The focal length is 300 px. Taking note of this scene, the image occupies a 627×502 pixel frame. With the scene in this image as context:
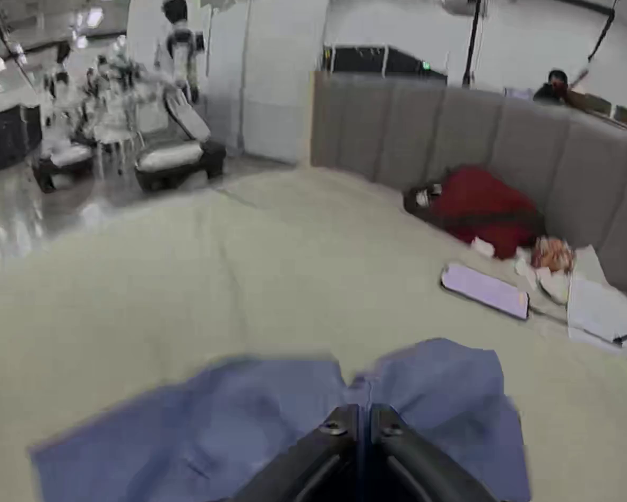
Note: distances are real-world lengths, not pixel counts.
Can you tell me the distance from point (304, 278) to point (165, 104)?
217.9cm

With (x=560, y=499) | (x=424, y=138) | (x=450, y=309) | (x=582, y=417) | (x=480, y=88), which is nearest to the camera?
(x=560, y=499)

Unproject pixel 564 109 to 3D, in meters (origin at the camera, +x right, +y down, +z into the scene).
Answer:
(0.536, -0.338, 0.465)

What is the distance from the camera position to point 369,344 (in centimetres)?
34.5

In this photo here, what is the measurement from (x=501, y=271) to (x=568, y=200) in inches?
10.17

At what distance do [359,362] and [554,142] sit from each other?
0.631 meters

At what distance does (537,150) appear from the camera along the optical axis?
532 millimetres

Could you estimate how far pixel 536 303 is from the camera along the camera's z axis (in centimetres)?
41.9

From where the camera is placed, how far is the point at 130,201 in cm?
210.3

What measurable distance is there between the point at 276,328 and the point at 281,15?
2981mm

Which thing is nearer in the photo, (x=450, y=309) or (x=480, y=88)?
(x=450, y=309)

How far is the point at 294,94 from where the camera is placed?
2497mm

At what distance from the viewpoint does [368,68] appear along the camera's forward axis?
3547 millimetres

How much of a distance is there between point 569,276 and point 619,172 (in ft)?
0.903

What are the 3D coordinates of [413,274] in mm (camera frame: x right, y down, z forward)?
(168, 39, 489)

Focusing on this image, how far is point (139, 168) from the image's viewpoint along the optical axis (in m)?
1.993

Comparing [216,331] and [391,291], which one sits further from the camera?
[391,291]

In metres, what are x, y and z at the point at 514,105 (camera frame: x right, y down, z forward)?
(0.443, -0.352, 0.540)

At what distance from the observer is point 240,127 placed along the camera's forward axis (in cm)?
310.2

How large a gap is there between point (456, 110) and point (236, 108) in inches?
115.86

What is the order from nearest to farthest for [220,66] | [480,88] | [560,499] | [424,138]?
[560,499] < [480,88] < [424,138] < [220,66]

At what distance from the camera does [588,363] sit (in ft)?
0.951

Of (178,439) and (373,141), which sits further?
(373,141)
